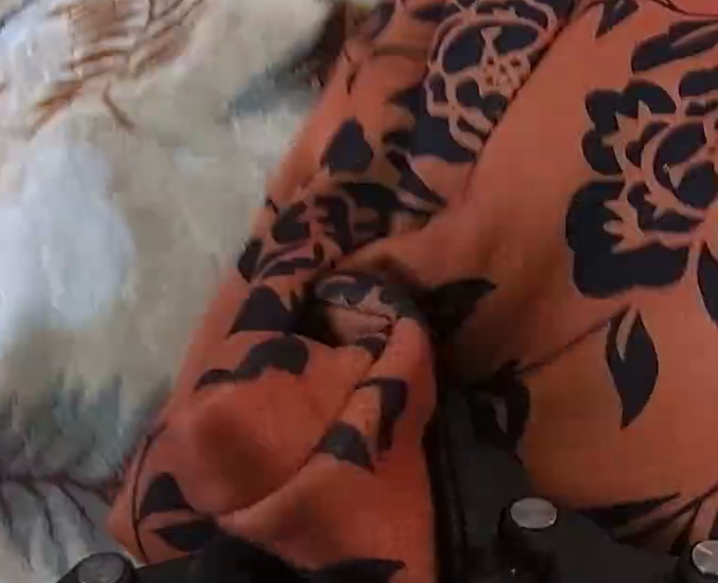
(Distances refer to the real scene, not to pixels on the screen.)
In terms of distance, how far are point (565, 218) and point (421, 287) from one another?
0.032 m

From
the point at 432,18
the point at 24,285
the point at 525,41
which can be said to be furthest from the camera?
the point at 24,285

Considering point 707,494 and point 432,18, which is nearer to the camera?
point 707,494

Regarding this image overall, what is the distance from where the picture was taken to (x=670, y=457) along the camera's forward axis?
0.282 ft

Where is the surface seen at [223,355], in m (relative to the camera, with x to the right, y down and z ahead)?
(-0.025, 0.012, 0.105)

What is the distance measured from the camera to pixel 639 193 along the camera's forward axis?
0.105m

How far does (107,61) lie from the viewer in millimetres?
253

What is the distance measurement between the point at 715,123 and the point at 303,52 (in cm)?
15.6

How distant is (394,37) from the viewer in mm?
149

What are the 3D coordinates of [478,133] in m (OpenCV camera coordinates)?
(0.026, -0.035, 0.124)

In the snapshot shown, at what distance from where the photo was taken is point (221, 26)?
23.0 cm

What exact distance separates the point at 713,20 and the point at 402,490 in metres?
0.131

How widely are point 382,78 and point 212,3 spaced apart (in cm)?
14.5

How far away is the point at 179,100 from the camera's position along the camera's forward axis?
213 mm

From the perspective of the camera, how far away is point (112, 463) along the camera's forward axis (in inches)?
6.01

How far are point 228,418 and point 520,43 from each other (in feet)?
0.342

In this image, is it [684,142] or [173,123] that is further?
[173,123]

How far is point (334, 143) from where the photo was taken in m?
0.140

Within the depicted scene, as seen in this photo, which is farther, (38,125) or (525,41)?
(38,125)

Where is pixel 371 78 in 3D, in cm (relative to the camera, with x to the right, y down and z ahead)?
(0.3, -5.6, 14.6)

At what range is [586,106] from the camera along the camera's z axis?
11.5 centimetres

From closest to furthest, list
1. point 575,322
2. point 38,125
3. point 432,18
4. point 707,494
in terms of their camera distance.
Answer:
point 707,494 → point 575,322 → point 432,18 → point 38,125

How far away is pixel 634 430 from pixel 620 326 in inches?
0.77
